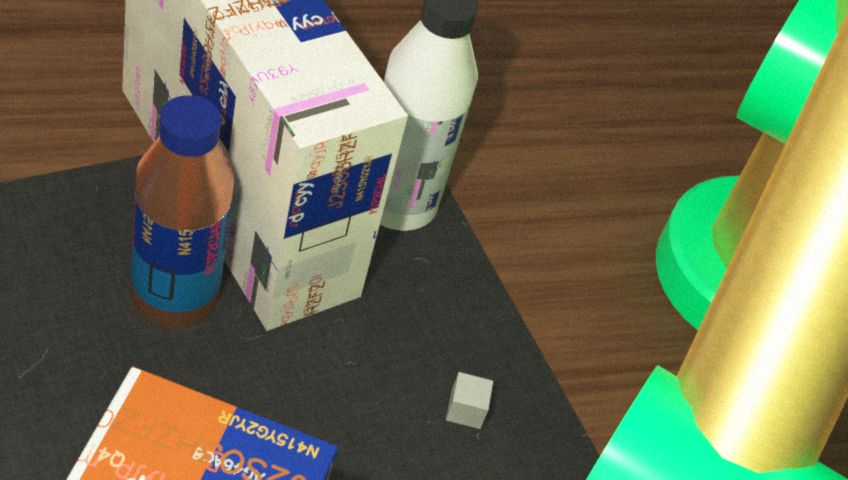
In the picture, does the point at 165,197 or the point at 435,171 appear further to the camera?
the point at 435,171

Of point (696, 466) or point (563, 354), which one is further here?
point (563, 354)

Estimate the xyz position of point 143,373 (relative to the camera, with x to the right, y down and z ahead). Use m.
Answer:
(-0.117, 0.056, 0.590)

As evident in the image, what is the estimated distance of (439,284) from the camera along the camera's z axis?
2.802 feet

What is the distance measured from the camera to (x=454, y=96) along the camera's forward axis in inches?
31.10

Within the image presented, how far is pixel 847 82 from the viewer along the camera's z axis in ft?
2.028

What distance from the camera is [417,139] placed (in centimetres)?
81.2

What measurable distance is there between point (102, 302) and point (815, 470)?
40.3 cm

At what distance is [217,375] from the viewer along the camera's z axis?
0.784 metres

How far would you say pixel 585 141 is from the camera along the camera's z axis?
957 mm

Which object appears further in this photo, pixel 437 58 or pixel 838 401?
pixel 437 58

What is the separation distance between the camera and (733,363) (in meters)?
0.617

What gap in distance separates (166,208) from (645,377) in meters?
0.306

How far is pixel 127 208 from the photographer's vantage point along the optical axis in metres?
0.845

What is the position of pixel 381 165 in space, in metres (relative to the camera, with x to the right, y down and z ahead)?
(-0.022, -0.039, 0.739)

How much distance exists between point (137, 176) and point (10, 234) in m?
0.131

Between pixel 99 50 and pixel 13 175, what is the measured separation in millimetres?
121
